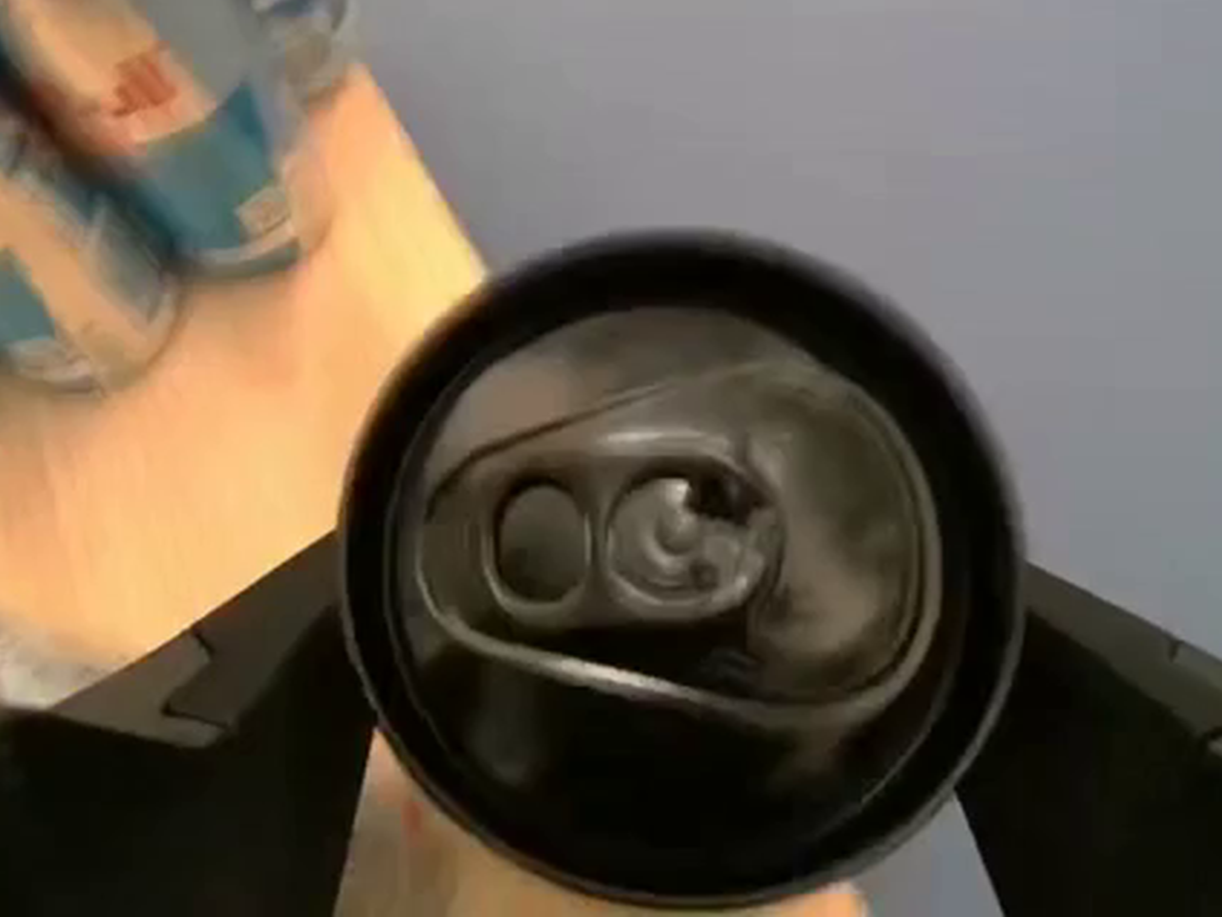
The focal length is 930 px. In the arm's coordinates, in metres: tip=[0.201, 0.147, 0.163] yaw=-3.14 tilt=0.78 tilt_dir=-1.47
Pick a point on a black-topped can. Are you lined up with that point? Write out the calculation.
Black-topped can: pixel (681, 557)
Where the gripper would land if lowered straight down: (664, 555)
Offset right in the picture ≈ 0.002 m
Offset up in the picture ≈ -0.009 m
Picture right, in the arm's axes = (cos(yaw), sin(yaw)) = (cos(-3.14), sin(-3.14)) = (-1.000, -0.002)
Picture up, in the arm's axes = (-sin(yaw), cos(yaw)) = (0.002, -1.000)
Move = offset right × picture right + offset up × picture up = 0.002 × (-1.000, -0.002) + (-0.009) × (0.002, -1.000) = (-0.002, 0.009) m
New position = tip + move = (0.201, 0.147) + (-0.002, 0.009) = (0.199, 0.156) m
Distance to move = √((-0.002)² + 0.009²) = 0.009 m
Lined up (within 0.02 m)? 0.009 < 0.02, so yes
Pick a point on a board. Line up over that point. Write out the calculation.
Board: pixel (217, 428)
Where the gripper would land if lowered straight down: (664, 555)
Offset right in the picture ≈ -0.117 m
Offset up in the picture ≈ 0.064 m
Picture right, in the arm's axes = (cos(yaw), sin(yaw)) = (cos(-3.14), sin(-3.14)) = (-1.000, -0.002)
Picture up, in the arm's axes = (-sin(yaw), cos(yaw)) = (0.002, -1.000)
Move = offset right × picture right + offset up × picture up = -0.117 × (-1.000, -0.002) + 0.064 × (0.002, -1.000) = (0.117, -0.064) m
New position = tip + move = (0.201, 0.147) + (0.117, -0.064) = (0.318, 0.083) m
Distance to move = √(0.117² + (-0.064)²) = 0.133 m
Lined up already (within 0.02 m)? 0.133 ≥ 0.02, so no
